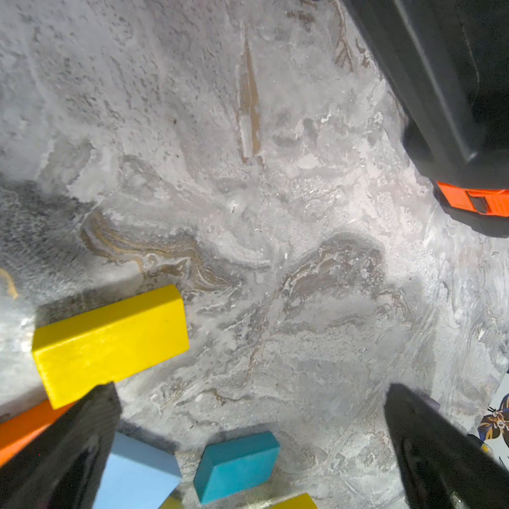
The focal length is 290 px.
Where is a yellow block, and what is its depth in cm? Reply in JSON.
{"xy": [89, 350], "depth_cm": 11.8}
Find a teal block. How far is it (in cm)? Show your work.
Position in the image: (236, 465)
Edges: (193, 479), (279, 449)
Apparent span = √((279 − 193)² + (479 − 449)²) = 91 px
Physical span ≈ 6.4 cm
Depth = focal length × physical span ÷ apparent span = 290 × 6.4 ÷ 91 = 20.4 cm
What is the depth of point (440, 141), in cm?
16.6
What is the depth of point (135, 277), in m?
0.136
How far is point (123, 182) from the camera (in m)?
0.122
